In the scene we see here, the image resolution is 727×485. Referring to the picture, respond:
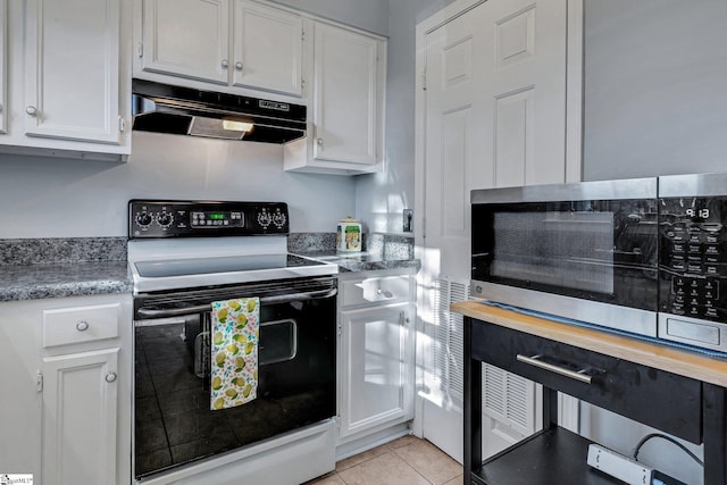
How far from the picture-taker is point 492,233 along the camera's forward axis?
1284 mm

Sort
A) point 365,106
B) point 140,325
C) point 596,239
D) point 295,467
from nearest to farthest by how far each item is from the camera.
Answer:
point 596,239, point 140,325, point 295,467, point 365,106

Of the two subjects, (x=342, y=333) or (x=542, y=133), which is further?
(x=342, y=333)

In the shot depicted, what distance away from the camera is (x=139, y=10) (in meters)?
1.64

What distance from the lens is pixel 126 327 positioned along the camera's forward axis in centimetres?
136

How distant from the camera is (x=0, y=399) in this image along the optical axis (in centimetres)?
121

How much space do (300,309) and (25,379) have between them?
2.98 feet

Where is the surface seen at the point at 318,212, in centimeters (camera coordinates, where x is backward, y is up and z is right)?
(-248, 19, -28)

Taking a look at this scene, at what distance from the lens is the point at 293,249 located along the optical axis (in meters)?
2.38

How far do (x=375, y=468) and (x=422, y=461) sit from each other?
228 millimetres

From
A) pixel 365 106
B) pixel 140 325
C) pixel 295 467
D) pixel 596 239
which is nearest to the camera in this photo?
pixel 596 239

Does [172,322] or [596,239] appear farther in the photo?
[172,322]

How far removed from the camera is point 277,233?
2242mm

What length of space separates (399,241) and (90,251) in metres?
1.52

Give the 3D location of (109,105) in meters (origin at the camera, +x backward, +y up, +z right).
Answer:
(-1.58, 0.55, -1.01)

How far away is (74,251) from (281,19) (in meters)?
1.47

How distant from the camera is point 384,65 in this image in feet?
7.62

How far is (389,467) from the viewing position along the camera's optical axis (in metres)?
1.84

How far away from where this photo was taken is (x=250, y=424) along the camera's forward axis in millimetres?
1551

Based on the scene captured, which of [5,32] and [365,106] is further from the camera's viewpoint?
[365,106]

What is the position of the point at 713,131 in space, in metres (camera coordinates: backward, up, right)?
(-1.07, 0.30, 0.95)

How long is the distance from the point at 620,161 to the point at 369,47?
1.53 m

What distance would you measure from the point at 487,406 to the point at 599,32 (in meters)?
1.50
